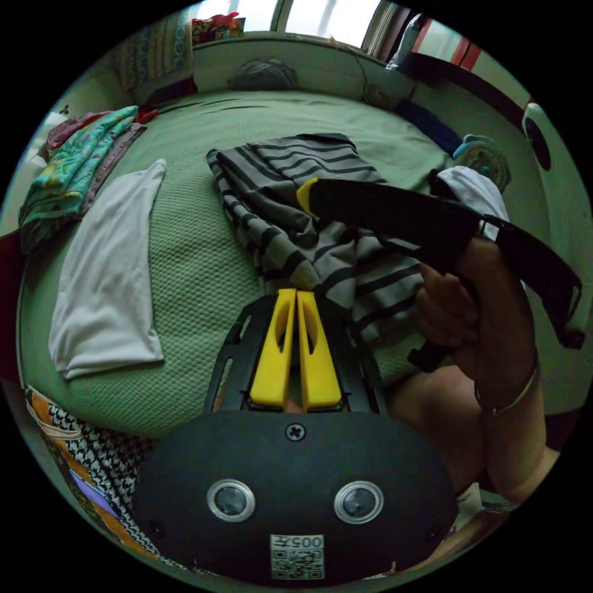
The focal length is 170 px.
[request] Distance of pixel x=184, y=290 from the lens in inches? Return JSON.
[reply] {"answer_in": 6}
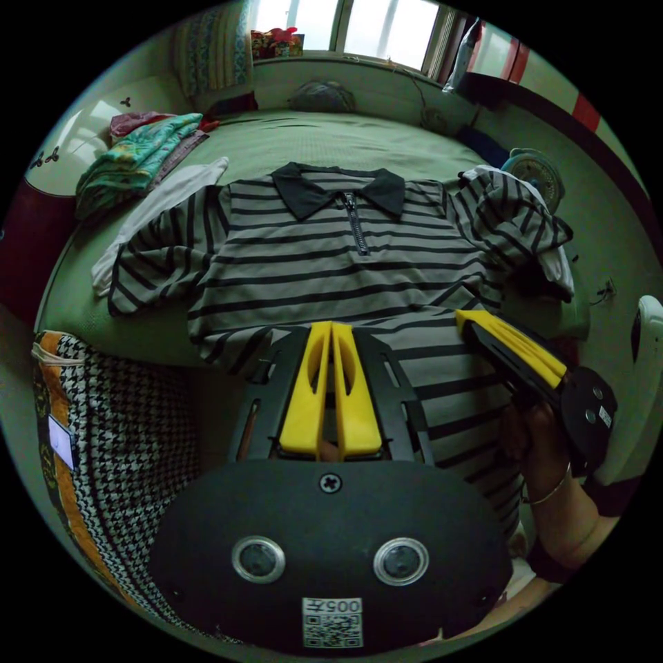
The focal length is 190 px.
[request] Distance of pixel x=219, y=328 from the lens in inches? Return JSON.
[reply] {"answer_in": 8}
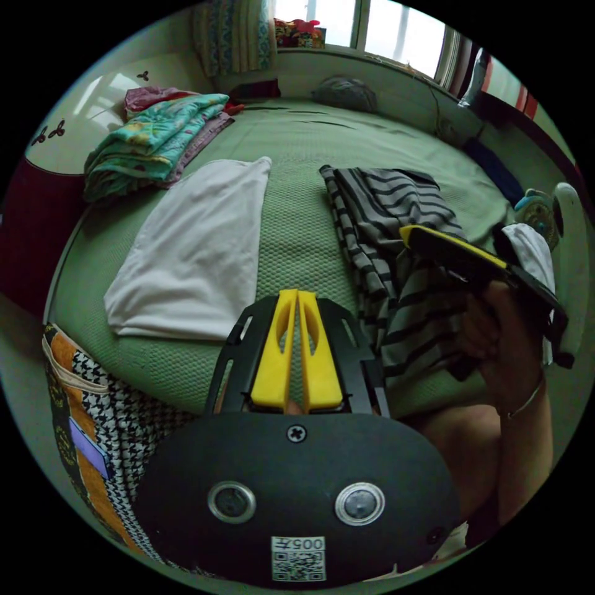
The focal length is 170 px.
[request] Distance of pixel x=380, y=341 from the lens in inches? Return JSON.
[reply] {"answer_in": 7}
